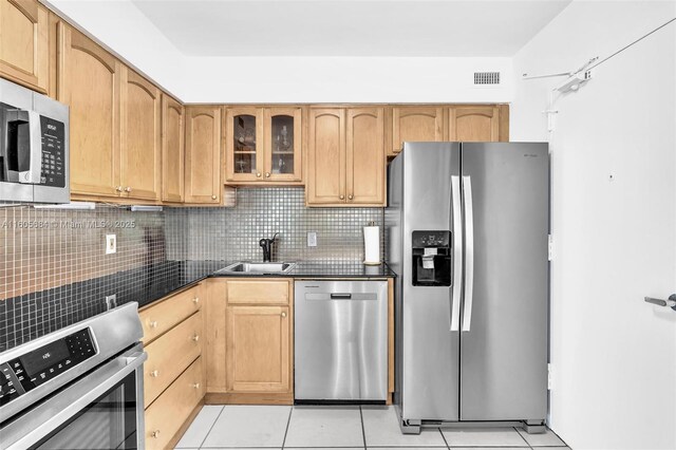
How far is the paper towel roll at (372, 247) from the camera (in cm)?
312.7
